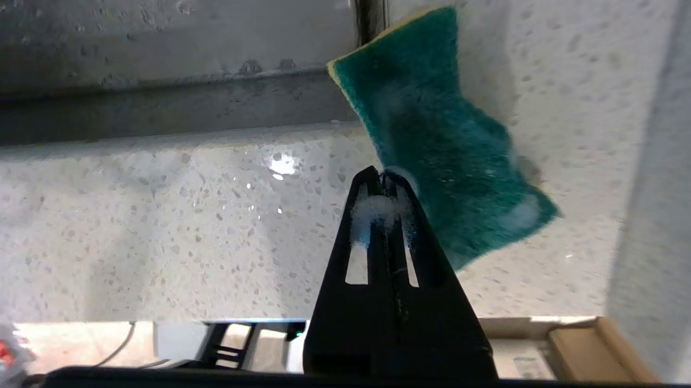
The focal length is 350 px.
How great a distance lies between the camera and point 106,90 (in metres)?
0.37

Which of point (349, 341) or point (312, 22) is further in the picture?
point (312, 22)

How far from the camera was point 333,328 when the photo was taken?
71 mm

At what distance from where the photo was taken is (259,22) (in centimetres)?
34.2

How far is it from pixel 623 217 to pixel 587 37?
7.7 cm

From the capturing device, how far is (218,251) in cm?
17.1

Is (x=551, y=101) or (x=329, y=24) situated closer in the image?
(x=551, y=101)

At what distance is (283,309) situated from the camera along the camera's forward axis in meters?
0.17

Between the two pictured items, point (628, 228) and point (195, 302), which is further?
point (195, 302)

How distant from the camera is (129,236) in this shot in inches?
6.96

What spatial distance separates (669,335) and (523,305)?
0.185 ft

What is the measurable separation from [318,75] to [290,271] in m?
0.23

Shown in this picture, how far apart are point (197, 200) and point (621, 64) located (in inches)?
7.03

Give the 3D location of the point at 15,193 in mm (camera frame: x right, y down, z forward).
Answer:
(-163, -1, 169)

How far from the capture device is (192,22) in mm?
348

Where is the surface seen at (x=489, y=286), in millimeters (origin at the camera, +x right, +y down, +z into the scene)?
(71, 46, 174)

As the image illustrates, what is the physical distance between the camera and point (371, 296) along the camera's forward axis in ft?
0.26

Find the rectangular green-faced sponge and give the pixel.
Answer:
(437, 134)
